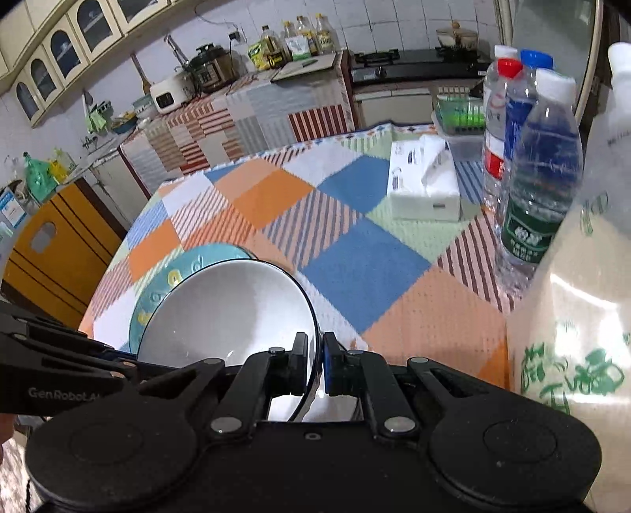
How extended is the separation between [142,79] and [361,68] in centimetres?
142.6

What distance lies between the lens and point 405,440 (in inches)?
2.08

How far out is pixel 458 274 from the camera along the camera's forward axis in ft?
0.994

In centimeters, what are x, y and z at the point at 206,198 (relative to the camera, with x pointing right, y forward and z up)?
(-22.0, 57.8, 15.8)

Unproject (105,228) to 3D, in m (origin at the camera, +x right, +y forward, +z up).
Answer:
(-0.598, 0.697, 0.131)

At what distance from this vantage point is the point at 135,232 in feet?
1.988

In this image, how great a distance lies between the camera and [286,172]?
0.540 metres

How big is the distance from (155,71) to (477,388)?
6.948 ft

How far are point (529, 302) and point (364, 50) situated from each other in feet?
5.329

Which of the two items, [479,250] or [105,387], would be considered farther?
[479,250]

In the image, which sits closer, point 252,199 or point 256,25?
point 252,199

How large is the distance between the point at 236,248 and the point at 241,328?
7.88 inches

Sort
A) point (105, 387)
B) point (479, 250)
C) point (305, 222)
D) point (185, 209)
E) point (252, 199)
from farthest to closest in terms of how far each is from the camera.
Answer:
point (185, 209)
point (252, 199)
point (305, 222)
point (479, 250)
point (105, 387)

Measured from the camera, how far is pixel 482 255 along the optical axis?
0.306 m

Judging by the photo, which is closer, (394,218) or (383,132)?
(394,218)

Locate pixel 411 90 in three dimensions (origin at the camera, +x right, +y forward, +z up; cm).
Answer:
(43.3, 103.0, 78.4)

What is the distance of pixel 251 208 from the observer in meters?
0.500

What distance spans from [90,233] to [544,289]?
938 mm

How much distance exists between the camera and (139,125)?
1409 millimetres

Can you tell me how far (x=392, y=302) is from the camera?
0.310 metres

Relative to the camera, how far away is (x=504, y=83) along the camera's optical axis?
8.15 inches

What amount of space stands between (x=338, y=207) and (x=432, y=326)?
0.232 m

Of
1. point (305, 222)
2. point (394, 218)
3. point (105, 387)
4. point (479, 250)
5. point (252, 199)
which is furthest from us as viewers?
point (252, 199)
